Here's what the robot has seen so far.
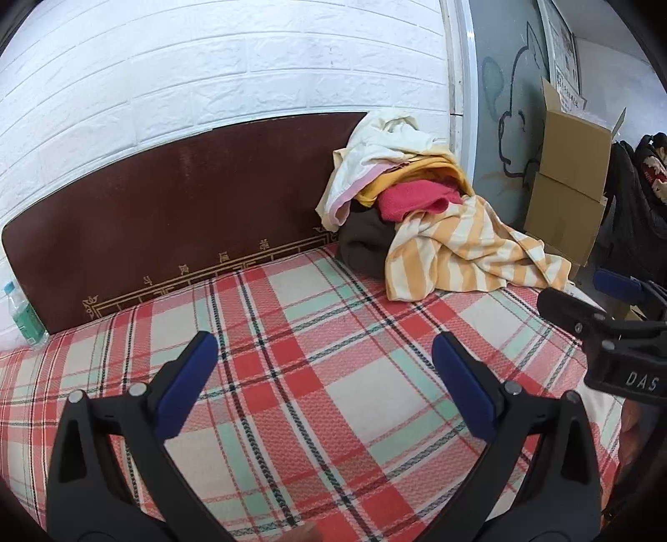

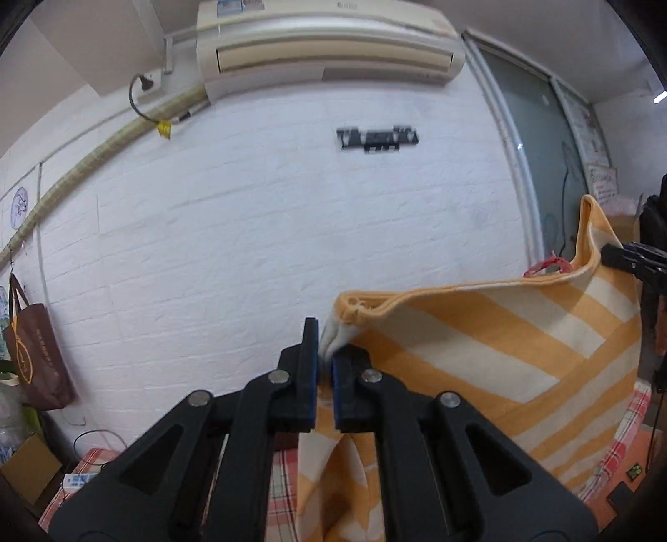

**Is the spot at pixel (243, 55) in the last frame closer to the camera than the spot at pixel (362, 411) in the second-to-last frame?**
No

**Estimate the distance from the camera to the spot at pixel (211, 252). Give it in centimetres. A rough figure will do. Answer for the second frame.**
59 centimeters

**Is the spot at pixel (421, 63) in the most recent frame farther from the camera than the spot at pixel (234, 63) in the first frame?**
Yes

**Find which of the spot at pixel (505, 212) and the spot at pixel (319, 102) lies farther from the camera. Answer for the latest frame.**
The spot at pixel (505, 212)

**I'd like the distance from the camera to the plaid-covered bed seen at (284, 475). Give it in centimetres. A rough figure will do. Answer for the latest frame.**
51 centimeters

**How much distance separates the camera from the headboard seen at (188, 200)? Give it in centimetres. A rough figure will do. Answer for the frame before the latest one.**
35 centimeters

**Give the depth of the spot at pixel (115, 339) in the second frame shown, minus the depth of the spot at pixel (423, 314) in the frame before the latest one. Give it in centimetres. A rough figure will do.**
21 centimeters

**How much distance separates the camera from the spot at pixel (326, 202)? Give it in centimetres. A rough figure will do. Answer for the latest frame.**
64 centimeters

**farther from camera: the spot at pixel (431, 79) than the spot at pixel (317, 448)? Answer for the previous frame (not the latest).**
Yes

